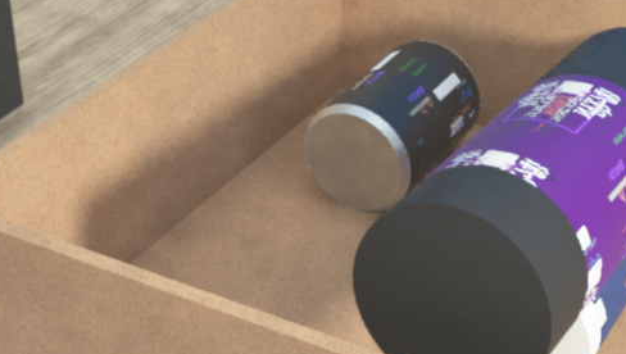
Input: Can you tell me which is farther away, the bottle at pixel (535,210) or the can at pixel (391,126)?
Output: The can.
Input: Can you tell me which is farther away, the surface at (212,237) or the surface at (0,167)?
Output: The surface at (212,237).
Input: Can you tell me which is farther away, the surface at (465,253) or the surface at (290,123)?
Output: The surface at (290,123).
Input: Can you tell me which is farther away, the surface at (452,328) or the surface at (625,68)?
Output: The surface at (625,68).
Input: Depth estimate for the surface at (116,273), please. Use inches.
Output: About 23.2 in.
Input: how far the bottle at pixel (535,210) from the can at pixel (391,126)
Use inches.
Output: About 10.8 in.
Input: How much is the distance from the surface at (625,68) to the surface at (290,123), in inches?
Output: About 12.7 in.
